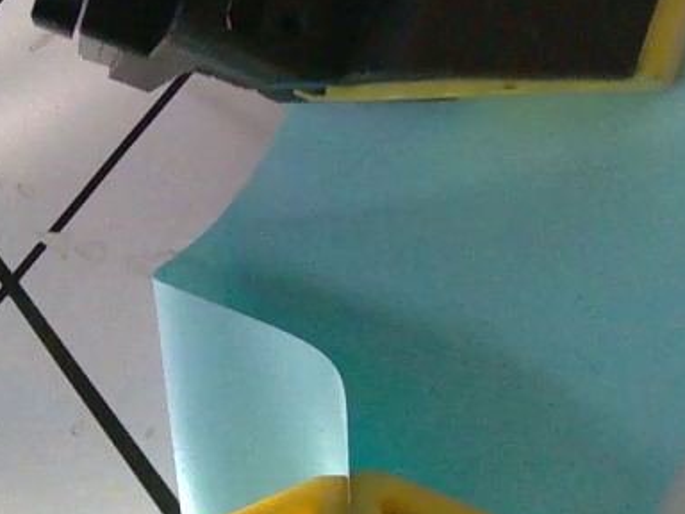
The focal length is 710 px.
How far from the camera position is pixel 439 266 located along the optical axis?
0.127 meters

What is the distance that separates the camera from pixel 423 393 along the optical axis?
0.393 feet

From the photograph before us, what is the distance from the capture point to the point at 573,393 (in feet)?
0.360

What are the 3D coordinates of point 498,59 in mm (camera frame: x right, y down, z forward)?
(18, -23, 83)

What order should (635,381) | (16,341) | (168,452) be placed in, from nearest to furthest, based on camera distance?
(635,381), (168,452), (16,341)

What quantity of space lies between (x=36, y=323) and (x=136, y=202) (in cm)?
3.7

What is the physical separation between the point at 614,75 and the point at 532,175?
0.038 m

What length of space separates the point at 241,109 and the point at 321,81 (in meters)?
0.082

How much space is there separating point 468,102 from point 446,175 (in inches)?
0.64

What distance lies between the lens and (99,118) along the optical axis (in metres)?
0.185

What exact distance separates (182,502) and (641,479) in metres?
0.078

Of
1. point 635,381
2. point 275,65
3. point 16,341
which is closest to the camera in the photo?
point 275,65

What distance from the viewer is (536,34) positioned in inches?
3.30

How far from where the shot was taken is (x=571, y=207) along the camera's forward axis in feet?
0.398

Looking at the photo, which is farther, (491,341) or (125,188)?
(125,188)

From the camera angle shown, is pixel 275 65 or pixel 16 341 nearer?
pixel 275 65

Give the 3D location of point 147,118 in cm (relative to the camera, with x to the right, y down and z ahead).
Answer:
(-4.9, -3.5, 17.7)

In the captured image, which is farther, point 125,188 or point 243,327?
point 125,188

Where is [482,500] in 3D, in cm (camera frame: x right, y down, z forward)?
(2.2, 3.8, 10.9)

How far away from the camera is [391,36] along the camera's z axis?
0.080 meters

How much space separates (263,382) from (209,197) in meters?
0.054

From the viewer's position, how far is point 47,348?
16.1cm

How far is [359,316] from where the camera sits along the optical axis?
0.130m
